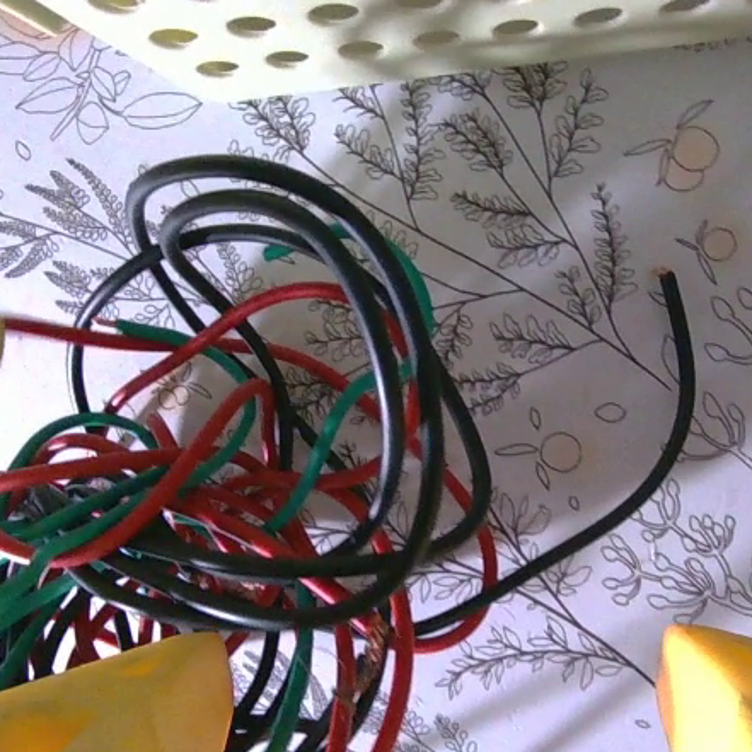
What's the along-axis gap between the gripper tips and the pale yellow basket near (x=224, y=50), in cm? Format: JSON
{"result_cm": 7.3}
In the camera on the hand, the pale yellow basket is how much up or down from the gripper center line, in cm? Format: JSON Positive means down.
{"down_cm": -8.0}
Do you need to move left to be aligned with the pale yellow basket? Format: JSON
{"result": true}
